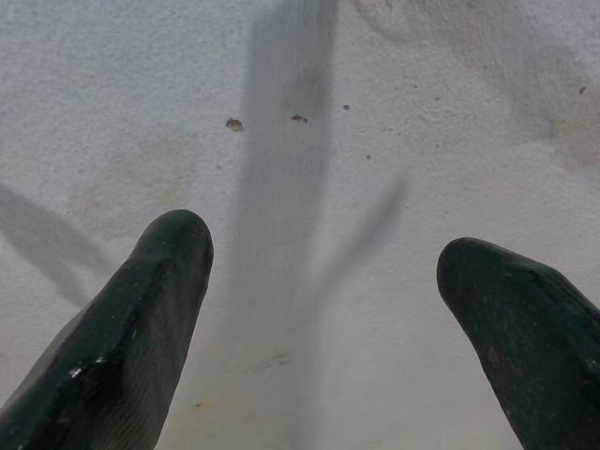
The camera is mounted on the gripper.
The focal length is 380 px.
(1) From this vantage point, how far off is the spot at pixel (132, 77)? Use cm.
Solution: approximately 17.7 centimeters
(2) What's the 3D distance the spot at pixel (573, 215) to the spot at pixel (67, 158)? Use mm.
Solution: approximately 333 millimeters
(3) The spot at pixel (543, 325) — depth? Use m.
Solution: approximately 0.066 meters
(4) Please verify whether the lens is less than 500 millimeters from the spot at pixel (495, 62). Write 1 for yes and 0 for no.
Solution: 1
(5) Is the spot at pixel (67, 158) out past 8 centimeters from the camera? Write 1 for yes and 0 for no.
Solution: 1
